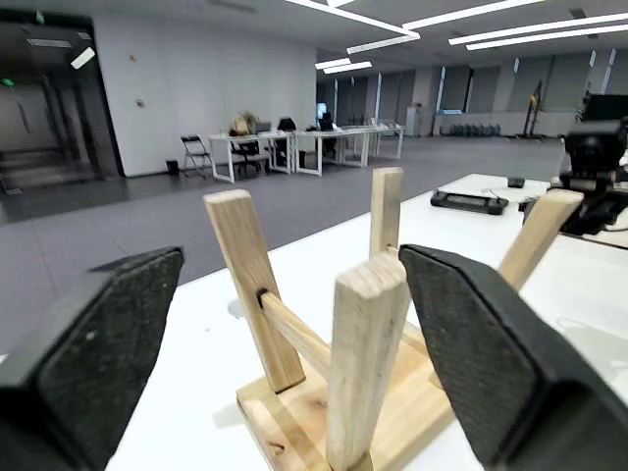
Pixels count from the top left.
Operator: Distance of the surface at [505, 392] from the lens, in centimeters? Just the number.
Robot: 6.0
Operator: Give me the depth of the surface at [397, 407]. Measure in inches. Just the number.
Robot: 10.3
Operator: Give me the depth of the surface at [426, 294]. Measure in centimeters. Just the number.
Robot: 8.7
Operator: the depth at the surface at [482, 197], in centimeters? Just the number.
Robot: 84.0
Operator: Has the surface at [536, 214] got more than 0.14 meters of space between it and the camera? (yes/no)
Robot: Yes
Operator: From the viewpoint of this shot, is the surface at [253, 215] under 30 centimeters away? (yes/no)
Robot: Yes
